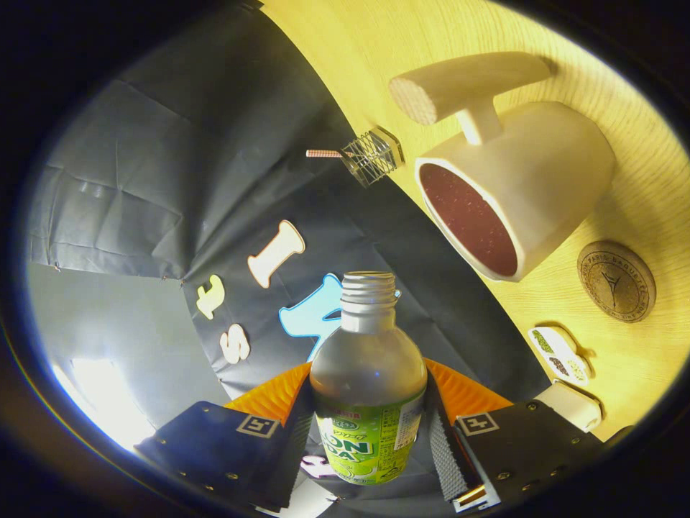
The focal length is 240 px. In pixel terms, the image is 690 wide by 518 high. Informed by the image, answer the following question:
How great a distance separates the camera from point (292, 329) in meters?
0.747

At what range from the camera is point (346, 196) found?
743 mm

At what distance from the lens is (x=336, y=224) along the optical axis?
2.420 ft

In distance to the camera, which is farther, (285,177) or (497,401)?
(285,177)

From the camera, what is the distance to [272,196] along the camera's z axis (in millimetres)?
911

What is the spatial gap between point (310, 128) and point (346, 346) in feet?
2.937

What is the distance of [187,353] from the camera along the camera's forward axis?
105.6 cm

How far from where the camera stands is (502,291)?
340mm

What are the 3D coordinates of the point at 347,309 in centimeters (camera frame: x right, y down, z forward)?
(0.1, 2.8, 11.0)

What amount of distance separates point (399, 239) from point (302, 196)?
1.385 feet

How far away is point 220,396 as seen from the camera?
3.240 ft

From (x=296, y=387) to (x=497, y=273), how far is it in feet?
0.385

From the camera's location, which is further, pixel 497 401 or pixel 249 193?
pixel 249 193

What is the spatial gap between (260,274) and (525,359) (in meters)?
0.929

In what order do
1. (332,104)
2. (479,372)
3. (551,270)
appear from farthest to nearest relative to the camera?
(332,104) → (479,372) → (551,270)

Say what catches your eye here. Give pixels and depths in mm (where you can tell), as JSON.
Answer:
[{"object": "wooden table", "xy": [650, 187]}, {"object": "stick", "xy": [323, 154], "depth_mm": 379}, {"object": "clear plastic bottle", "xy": [369, 374]}, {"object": "white cup", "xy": [535, 180], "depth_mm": 51}, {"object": "round dark cork coaster", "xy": [616, 281]}]

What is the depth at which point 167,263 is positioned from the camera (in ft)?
3.608

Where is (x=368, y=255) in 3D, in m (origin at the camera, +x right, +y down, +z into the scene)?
(0.066, -0.011, 0.665)
